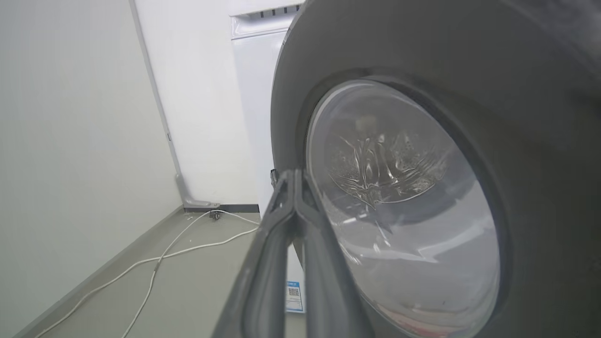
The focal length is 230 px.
Depth-wise, of point (265, 26) and point (60, 109), the nearer is point (265, 26).
A string stretched from point (265, 26) to point (133, 35) would measure 98.7 cm.
The camera is separated from point (246, 190) by 125.0 cm.
